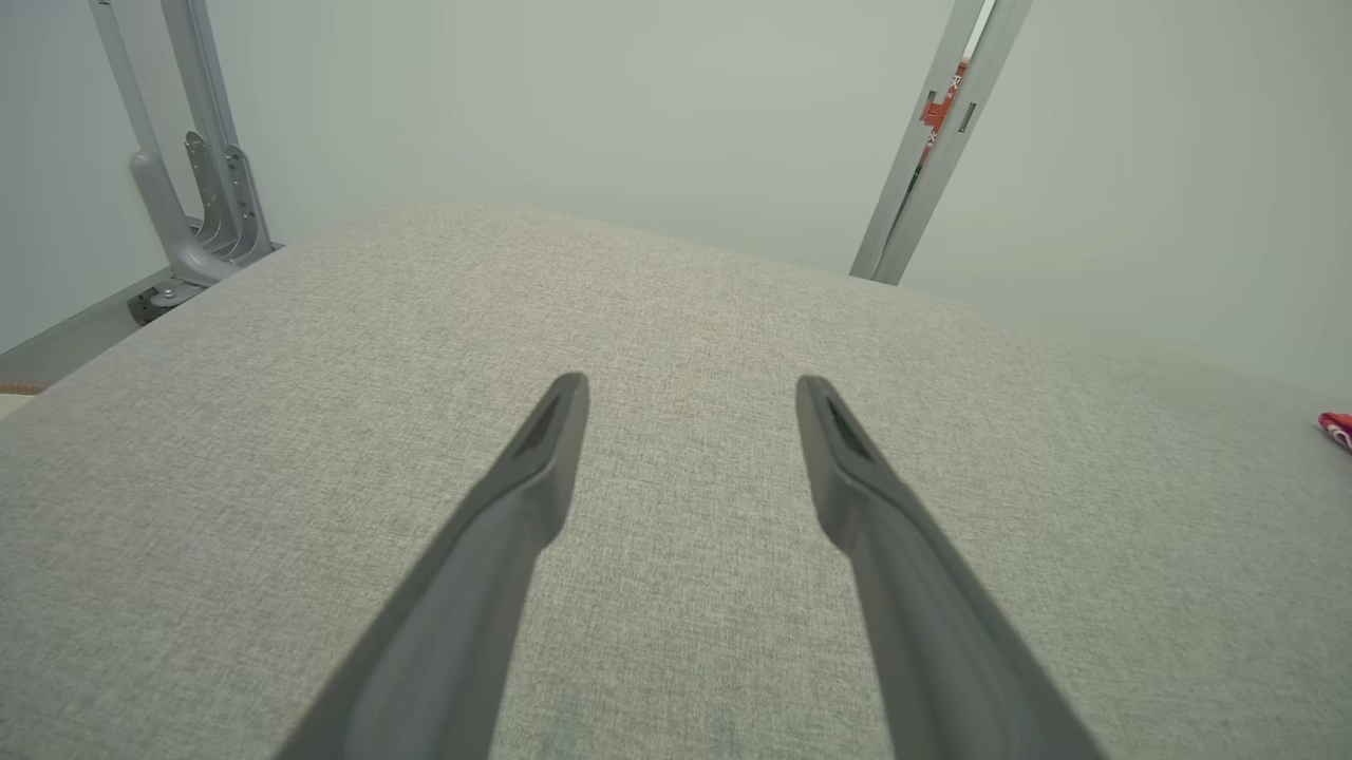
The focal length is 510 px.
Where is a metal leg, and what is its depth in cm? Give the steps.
Position in the image: (218, 235)
Edge pixels: (189, 132), (220, 250)
Apparent size = sqrt((220 - 189)^2 + (250 - 132)^2) = 122 px
True size ≈ 18.6 cm
Depth = focal length * true size / apparent size = 510 * 18.6 / 122 = 77.8 cm
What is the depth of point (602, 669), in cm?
16.5
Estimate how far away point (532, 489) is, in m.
0.08
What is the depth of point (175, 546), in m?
0.17
